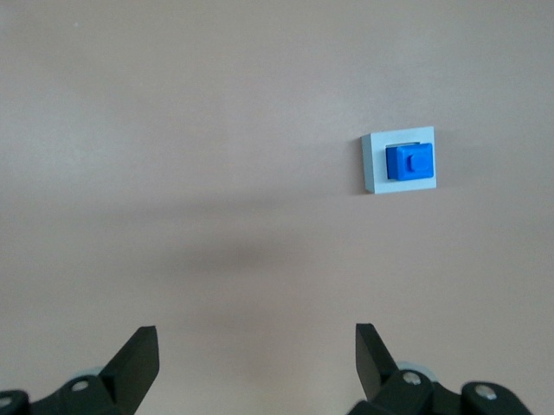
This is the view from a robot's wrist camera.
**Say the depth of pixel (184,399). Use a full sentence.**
From the lens, pixel (184,399) is about 658 mm away.

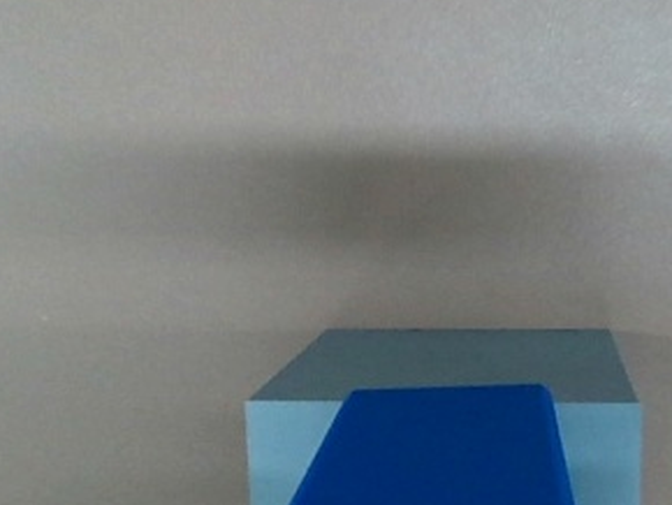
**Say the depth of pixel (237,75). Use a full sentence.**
From the lens, pixel (237,75) is about 286 mm away.

